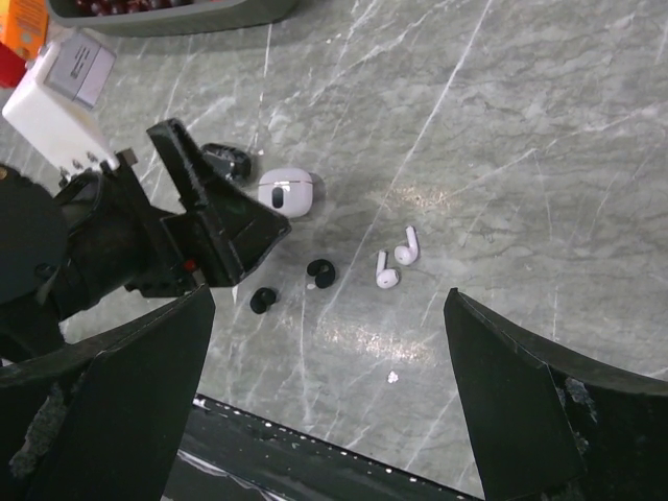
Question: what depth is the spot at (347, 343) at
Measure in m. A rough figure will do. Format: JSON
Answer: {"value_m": 0.36}

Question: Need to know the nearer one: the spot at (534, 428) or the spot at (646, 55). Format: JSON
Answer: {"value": "spot at (534, 428)"}

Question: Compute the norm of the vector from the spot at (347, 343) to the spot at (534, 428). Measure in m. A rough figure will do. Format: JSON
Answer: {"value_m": 0.28}

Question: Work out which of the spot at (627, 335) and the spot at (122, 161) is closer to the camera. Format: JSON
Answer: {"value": "spot at (122, 161)"}

